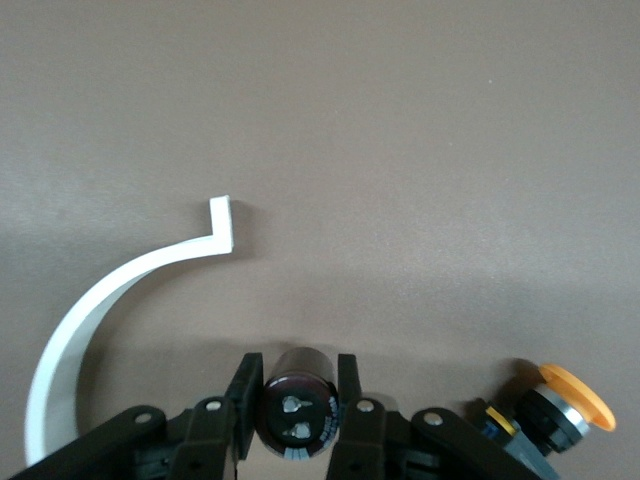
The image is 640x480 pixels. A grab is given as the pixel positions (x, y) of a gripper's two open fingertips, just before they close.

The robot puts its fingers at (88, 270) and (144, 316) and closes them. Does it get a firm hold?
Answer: Yes

